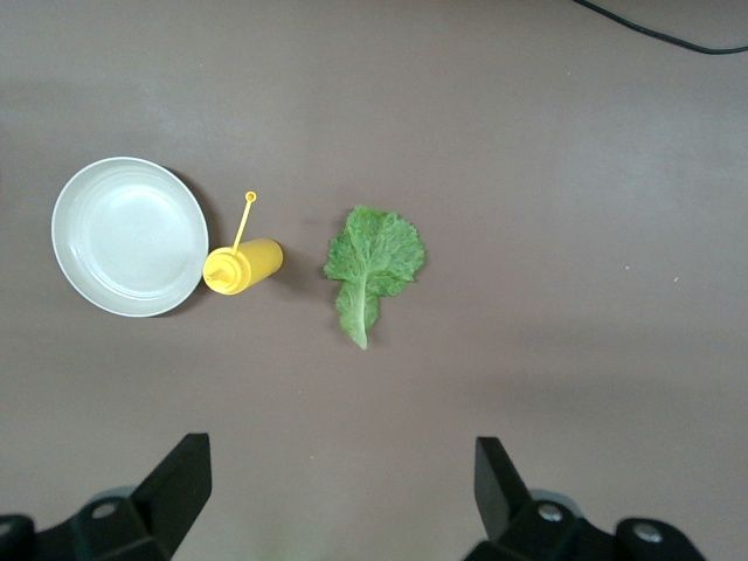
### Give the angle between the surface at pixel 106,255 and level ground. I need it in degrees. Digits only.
2

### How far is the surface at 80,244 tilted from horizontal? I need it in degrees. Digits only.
25

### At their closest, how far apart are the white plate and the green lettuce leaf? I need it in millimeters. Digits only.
150

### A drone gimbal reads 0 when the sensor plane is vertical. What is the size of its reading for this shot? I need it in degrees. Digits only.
80

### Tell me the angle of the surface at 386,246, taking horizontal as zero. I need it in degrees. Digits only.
14

